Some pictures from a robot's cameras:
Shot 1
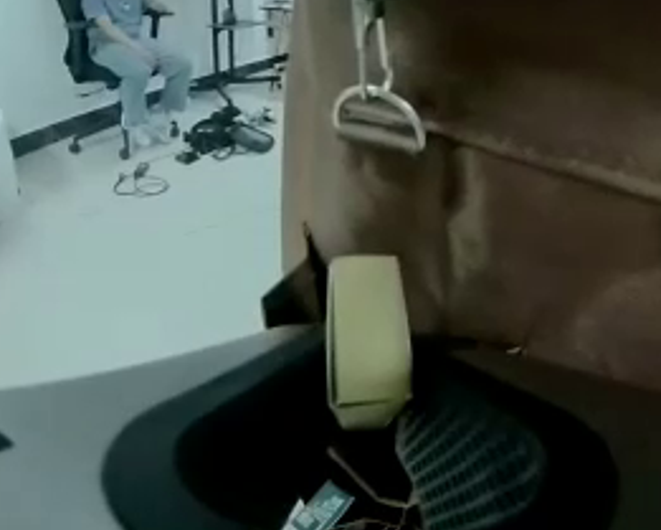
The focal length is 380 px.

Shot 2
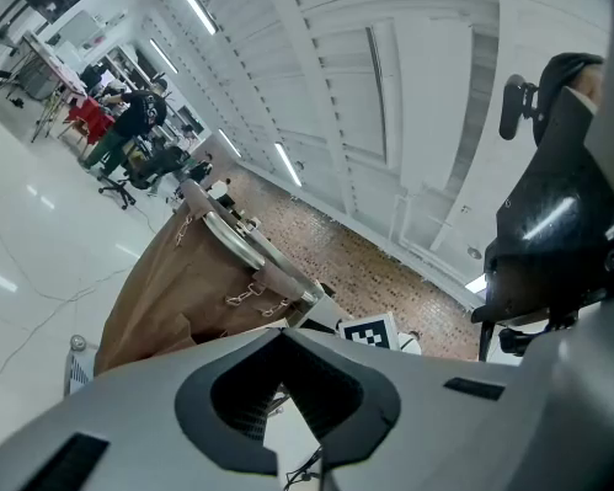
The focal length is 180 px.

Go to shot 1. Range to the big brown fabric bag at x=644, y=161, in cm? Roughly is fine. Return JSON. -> {"result_cm": 8}
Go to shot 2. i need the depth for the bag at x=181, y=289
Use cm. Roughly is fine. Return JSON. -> {"result_cm": 29}
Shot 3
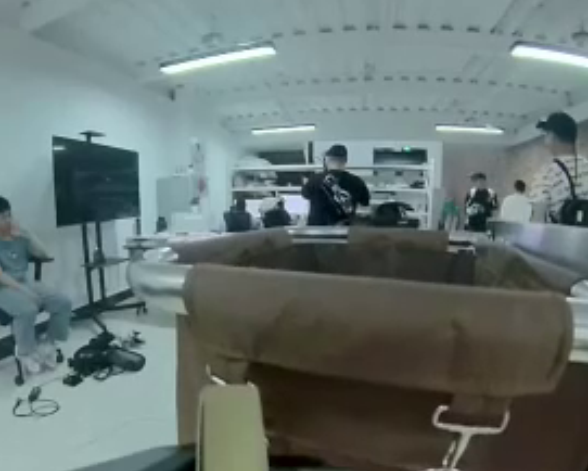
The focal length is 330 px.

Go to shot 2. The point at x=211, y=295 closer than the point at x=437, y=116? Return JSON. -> {"result": true}
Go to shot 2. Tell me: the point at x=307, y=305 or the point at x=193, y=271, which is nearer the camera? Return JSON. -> {"result": "point at x=193, y=271"}
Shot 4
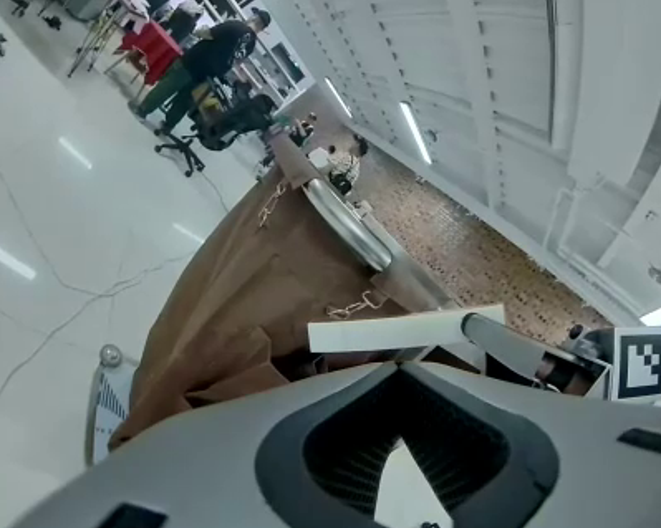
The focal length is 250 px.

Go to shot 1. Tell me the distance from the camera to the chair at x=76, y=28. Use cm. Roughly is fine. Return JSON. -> {"result_cm": 180}
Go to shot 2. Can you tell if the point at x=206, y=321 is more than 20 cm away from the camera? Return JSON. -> {"result": true}
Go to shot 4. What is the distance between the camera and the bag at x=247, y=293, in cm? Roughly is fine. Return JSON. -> {"result_cm": 33}
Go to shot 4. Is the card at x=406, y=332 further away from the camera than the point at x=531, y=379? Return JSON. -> {"result": true}
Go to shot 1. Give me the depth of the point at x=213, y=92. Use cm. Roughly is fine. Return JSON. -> {"result_cm": 304}
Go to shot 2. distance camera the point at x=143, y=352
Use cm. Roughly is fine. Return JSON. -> {"result_cm": 26}
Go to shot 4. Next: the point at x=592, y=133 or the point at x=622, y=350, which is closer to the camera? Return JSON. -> {"result": "point at x=622, y=350"}
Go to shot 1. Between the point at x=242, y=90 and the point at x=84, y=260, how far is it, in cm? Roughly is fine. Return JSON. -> {"result_cm": 219}
